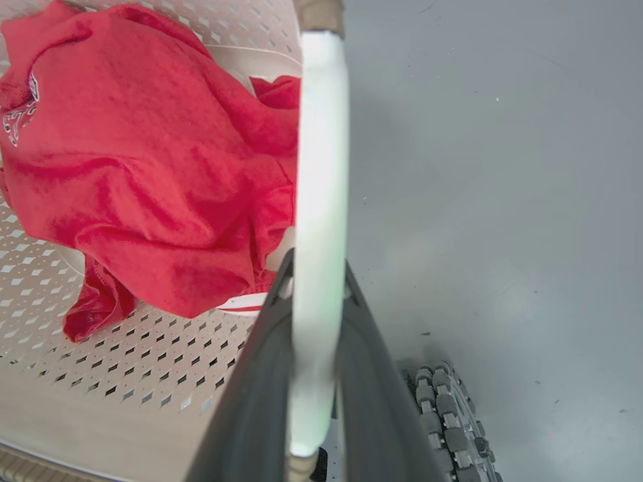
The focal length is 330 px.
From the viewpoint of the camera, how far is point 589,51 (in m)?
0.34

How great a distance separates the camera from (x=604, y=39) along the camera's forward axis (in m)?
0.34

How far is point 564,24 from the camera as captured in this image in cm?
34.3

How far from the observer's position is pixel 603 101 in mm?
353
